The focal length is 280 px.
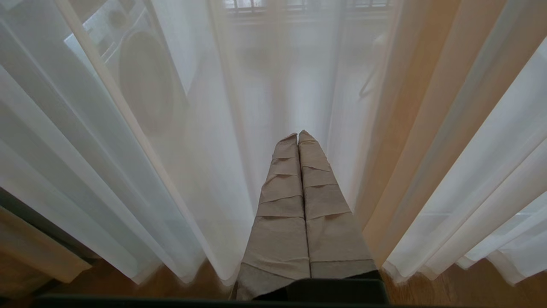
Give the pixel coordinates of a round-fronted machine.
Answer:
[142, 81]

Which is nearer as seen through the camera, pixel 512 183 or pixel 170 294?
pixel 512 183

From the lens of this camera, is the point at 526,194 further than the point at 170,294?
No

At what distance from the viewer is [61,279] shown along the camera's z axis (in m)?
1.160

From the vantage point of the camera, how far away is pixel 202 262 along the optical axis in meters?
1.167

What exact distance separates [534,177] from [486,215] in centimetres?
18.5

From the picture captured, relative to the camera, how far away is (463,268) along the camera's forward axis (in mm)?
1088

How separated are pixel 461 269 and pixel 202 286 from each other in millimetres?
1050

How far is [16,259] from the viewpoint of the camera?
105.6 centimetres

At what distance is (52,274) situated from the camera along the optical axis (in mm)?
1123

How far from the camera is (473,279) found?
1.065 meters

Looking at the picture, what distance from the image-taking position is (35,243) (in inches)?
40.65

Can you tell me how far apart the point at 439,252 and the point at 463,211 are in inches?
12.33

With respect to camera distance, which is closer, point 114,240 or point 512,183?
point 512,183

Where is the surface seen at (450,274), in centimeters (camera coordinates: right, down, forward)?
(68.8, 47.1, 107.9)

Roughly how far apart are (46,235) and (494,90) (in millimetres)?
1378

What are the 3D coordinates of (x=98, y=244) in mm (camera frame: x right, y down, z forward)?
(-611, 310, 942)

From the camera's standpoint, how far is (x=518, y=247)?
0.989m

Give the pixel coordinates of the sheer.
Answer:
[107, 179]
